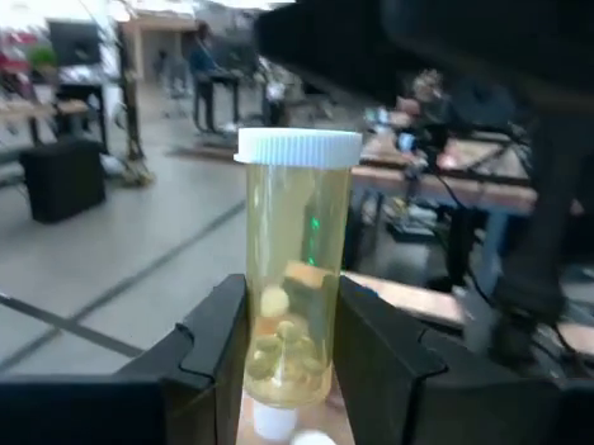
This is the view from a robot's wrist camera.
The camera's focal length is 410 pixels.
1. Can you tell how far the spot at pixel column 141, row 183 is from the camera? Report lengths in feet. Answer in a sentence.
It's about 13.6 feet away.
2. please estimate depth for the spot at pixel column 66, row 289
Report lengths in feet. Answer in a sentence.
The spot at pixel column 66, row 289 sits about 7.5 feet away.
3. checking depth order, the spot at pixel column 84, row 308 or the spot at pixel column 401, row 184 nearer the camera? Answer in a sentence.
It's the spot at pixel column 401, row 184.
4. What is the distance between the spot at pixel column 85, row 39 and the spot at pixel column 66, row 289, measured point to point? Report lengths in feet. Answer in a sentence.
They're about 7.7 feet apart.
